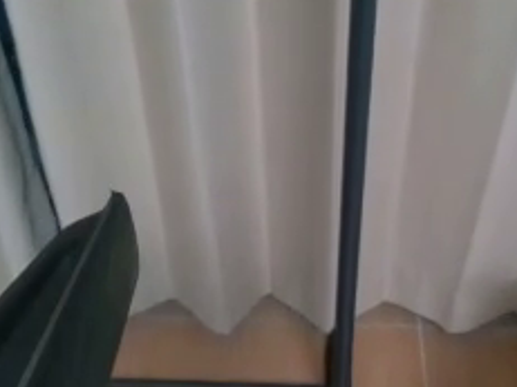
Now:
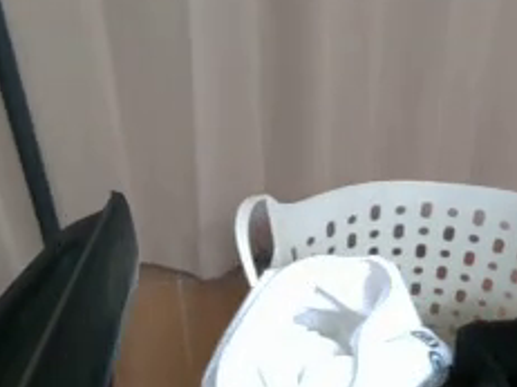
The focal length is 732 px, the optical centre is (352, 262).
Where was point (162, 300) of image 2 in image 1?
[400, 347]
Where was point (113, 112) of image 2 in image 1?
[402, 150]
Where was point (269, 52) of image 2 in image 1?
out of view
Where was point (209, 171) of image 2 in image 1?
[488, 224]
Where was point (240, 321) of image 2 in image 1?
out of view
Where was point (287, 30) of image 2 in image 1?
out of view
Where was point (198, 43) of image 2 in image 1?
out of view
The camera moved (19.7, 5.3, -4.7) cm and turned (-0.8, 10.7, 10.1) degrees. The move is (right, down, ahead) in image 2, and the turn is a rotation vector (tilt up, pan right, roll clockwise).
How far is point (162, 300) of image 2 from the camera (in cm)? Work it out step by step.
Match in image 1: (400, 347)
Lens distortion: small
Without the rotation = (400, 347) rotated by (0.8, -10.7, -10.1) degrees = (277, 339)
Disparity in x = 277 - 162 = 115 px
Pixels from centre = 277 - 352 = -75 px
Depth = (focal length * move right - pixels from centre * move ahead) / disparity = (732 * 19.7 - (-75) * (-4.7)) / 115 = (14420.4 - 352.5) / 115 = 14067.9 / 115 = 122.3 cm
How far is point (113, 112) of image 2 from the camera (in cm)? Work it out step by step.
Match in image 1: (402, 150)
Lens distortion: small
Without the rotation = (402, 150) rotated by (0.8, -10.7, -10.1) degrees = (244, 144)
Disparity in x = 244 - 113 = 131 px
Pixels from centre = 244 - 352 = -108 px
Depth = (focal length * move right - pixels from centre * move ahead) / disparity = (732 * 19.7 - (-108) * (-4.7)) / 131 = (14420.4 - 507.6) / 131 = 13912.8 / 131 = 106.2 cm
